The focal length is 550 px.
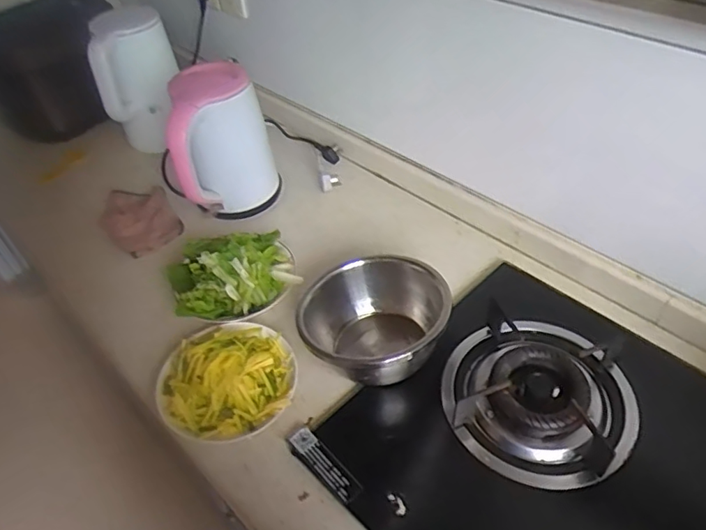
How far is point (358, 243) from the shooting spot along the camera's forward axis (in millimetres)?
989

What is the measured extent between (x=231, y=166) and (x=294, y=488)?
623mm

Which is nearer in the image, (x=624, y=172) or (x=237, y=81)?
(x=237, y=81)

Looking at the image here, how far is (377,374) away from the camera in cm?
66.9

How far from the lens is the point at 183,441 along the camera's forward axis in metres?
0.69

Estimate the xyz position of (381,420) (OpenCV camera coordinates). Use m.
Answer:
(0.040, 0.213, 0.751)

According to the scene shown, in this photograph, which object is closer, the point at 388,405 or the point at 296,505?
the point at 296,505

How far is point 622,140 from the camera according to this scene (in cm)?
157.0

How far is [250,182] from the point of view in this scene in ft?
3.59

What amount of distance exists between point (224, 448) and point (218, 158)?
0.56m

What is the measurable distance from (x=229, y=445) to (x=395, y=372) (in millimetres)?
225

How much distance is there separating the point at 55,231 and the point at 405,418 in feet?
3.76

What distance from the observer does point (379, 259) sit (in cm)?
80.0

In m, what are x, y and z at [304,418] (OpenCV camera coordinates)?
(-0.063, 0.201, 0.717)

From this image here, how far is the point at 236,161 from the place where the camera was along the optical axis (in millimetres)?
1040

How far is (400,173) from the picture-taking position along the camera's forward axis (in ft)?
3.42

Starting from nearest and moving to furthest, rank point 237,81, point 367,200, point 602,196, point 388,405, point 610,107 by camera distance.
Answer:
point 388,405, point 237,81, point 367,200, point 610,107, point 602,196

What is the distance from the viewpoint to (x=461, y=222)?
964mm

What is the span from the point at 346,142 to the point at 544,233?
46.0 centimetres

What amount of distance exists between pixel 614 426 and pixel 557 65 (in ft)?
4.01

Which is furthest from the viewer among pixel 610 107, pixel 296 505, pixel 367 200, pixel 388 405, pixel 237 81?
pixel 610 107

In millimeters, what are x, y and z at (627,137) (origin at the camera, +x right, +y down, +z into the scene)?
(772, -360, 1548)
